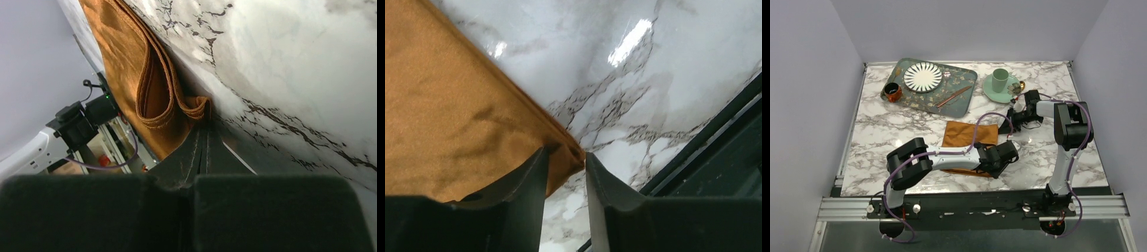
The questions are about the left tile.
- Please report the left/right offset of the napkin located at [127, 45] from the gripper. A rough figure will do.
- Close to 6 cm to the left.
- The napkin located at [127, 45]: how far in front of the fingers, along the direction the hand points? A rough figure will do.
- Looks like 8 cm.
